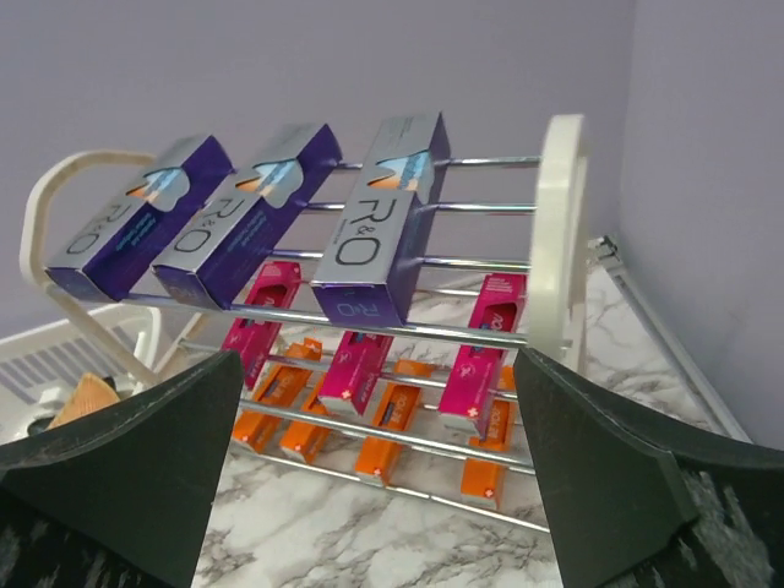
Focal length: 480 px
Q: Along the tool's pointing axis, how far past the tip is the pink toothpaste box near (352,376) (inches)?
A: Approximately 5.6 in.
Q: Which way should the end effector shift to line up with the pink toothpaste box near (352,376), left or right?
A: Left.
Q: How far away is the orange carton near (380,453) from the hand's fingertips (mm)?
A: Approximately 437 mm.
